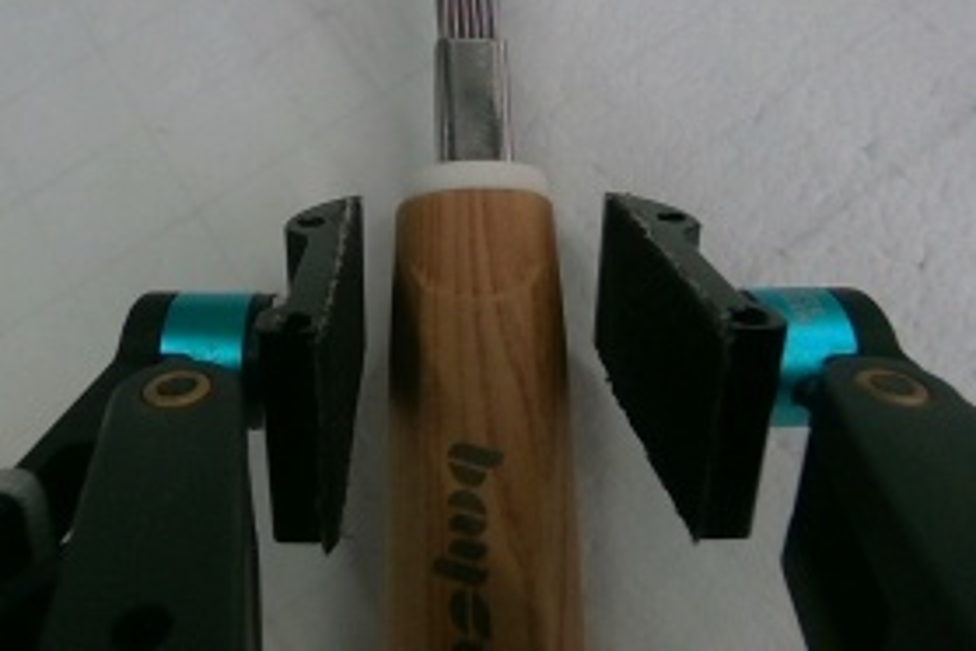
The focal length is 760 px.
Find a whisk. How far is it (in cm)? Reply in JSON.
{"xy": [484, 565], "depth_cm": 7.3}
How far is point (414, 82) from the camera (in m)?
0.128
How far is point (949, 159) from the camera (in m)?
0.115
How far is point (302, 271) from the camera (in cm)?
7.8
